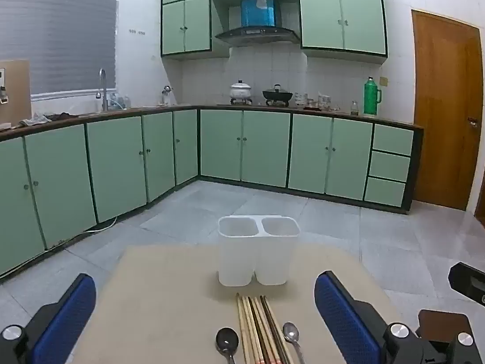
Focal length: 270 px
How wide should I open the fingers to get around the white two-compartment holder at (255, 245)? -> 13.7 cm
